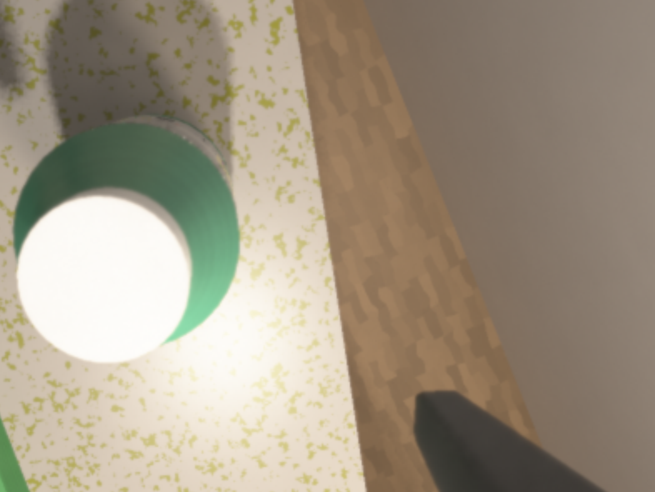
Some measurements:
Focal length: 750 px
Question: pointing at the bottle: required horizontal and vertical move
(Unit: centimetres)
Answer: left by 1.1, up by 2.9

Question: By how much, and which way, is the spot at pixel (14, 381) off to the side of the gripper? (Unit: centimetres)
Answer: left by 6.9

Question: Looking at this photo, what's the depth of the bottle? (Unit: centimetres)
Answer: 13.0

